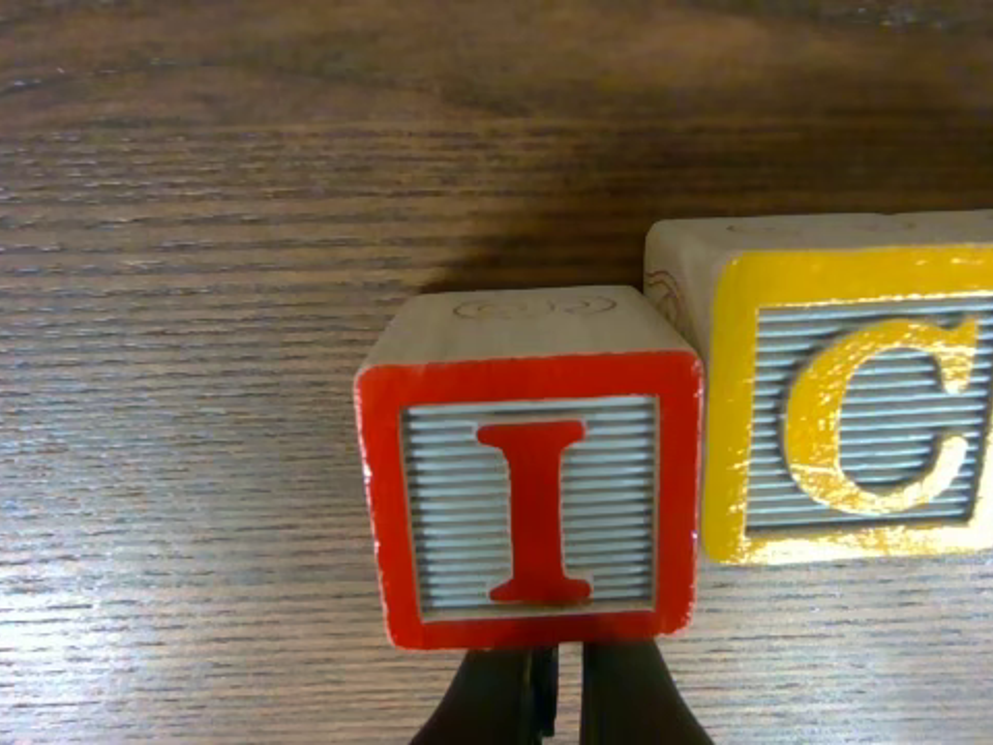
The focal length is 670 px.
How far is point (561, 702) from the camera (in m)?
0.065
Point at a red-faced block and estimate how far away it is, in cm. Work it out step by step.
Position in the image: (528, 385)
Edge pixels: (368, 475), (698, 460)
Apparent size = √((698 − 368)² + (475 − 460)²) = 330 px
Physical size ≈ 3.0 cm
Distance = focal length × physical size / apparent size = 670 × 3.0 / 330 = 6.1 cm
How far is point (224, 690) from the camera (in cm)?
10.3
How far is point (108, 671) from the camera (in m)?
0.101
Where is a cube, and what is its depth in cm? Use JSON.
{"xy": [859, 319], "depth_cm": 5.8}
